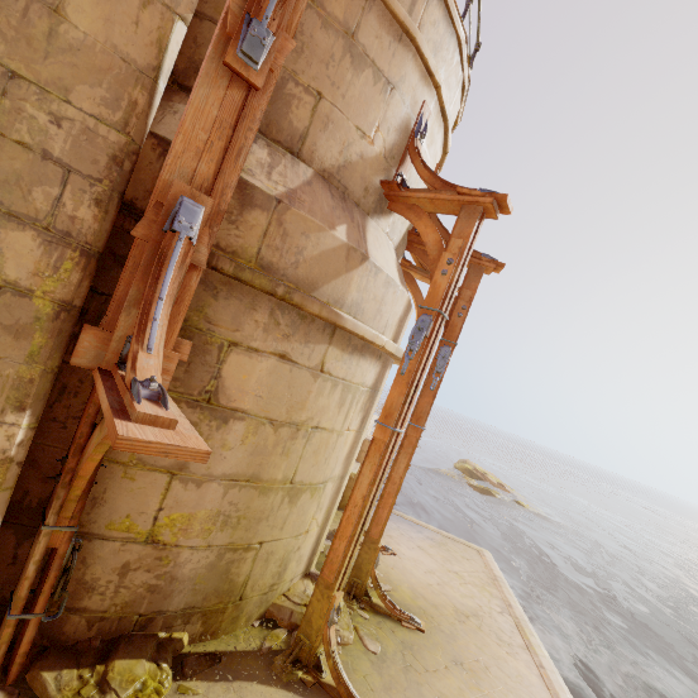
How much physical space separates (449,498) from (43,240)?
26311 millimetres

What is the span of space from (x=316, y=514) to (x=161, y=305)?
3.27 meters

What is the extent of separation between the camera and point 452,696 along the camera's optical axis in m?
4.30

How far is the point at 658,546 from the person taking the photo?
3990 cm

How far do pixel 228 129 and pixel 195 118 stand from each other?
0.21m

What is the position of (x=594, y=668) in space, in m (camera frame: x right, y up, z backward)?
(6.86, -8.94, -11.27)

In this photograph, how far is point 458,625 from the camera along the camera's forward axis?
19.1 feet

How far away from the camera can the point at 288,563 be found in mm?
4398

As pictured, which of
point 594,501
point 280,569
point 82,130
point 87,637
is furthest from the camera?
point 594,501

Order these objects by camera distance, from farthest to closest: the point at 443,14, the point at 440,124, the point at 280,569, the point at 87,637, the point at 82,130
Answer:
the point at 440,124
the point at 443,14
the point at 280,569
the point at 87,637
the point at 82,130

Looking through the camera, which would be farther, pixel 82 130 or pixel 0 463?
pixel 82 130

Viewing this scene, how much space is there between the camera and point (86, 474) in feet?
8.43

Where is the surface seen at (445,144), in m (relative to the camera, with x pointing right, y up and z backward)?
(1.33, 2.81, -5.75)

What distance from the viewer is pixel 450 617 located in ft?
19.5

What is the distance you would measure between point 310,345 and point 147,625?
277 centimetres

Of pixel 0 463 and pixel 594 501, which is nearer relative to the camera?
pixel 0 463

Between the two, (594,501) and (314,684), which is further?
(594,501)

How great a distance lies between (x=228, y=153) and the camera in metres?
2.64

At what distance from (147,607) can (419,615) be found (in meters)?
3.94

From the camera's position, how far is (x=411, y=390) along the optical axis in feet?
13.0

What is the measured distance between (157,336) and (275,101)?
8.32 ft

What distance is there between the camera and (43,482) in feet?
9.38

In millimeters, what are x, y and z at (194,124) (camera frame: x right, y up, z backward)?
(-953, 1372, -2496)
